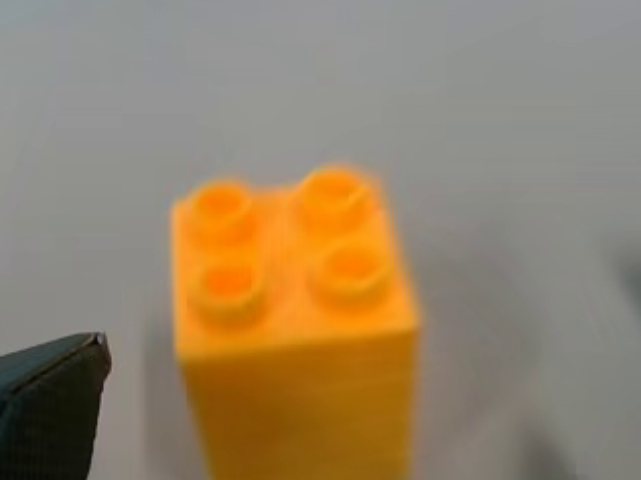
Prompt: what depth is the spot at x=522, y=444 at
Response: 11.7 cm

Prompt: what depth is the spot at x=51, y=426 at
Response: 8.0 cm

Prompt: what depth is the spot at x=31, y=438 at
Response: 7.4 cm

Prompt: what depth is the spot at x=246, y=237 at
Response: 10.7 cm

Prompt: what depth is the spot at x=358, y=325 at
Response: 9.6 cm

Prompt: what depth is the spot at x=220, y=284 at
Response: 10.2 cm

